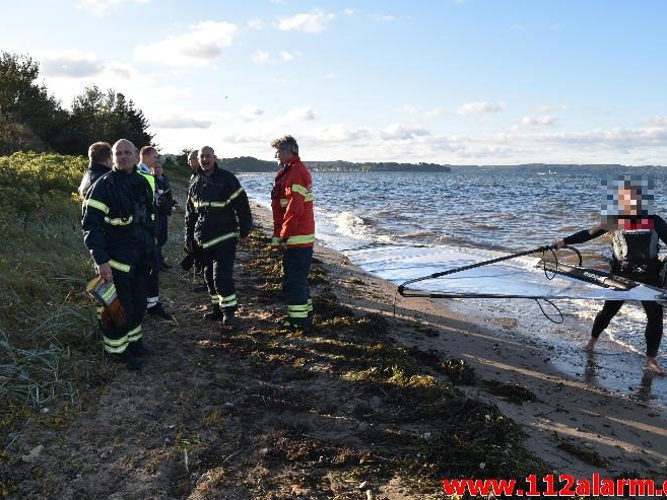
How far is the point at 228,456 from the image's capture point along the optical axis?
3251 mm

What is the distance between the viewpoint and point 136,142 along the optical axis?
31096mm

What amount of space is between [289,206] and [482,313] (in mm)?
3547

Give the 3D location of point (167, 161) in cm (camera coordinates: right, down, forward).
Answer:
(-1136, -602, 3568)

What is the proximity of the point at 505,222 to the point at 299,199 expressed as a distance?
1575 cm

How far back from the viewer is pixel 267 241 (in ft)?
40.5

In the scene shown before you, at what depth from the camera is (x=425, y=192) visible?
4540cm

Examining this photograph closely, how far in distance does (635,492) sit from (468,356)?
251 cm

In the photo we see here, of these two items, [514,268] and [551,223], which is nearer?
[514,268]

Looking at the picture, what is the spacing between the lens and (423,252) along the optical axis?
42.2 feet

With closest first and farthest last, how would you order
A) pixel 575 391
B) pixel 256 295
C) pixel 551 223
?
1. pixel 575 391
2. pixel 256 295
3. pixel 551 223

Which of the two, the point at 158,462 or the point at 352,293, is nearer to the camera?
the point at 158,462

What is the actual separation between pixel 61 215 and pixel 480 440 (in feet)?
28.0

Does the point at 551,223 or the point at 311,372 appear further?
the point at 551,223

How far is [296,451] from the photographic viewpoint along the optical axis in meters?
3.28

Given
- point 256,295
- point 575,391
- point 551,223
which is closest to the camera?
point 575,391

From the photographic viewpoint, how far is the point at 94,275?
655 centimetres

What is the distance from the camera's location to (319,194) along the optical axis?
43.8 m

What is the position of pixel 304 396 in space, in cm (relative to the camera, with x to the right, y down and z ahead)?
(-23, 115, 413)

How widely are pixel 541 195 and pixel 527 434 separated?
39609 millimetres

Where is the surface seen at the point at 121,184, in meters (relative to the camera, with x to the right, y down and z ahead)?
(-1.83, -0.57, 4.52)

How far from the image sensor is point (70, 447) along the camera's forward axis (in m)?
3.31

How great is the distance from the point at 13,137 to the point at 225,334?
19.0 meters
